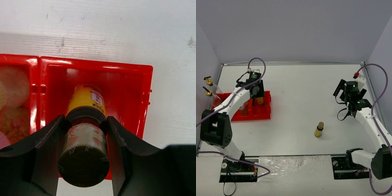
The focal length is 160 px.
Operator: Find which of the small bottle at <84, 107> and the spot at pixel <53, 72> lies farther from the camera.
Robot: the spot at pixel <53, 72>
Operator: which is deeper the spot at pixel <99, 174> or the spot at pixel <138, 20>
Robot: the spot at pixel <138, 20>
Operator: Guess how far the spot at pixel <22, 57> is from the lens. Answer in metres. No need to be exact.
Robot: roughly 0.16 metres
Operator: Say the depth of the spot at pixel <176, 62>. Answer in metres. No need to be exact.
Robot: roughly 0.24 metres
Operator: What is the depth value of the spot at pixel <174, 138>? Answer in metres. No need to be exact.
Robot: roughly 0.27 metres
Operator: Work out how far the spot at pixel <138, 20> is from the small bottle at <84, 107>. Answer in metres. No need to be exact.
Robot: roughly 0.17 metres
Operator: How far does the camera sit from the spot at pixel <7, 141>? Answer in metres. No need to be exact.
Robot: roughly 0.18 metres
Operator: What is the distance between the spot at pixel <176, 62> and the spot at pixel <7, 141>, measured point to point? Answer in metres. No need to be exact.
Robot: roughly 0.25 metres
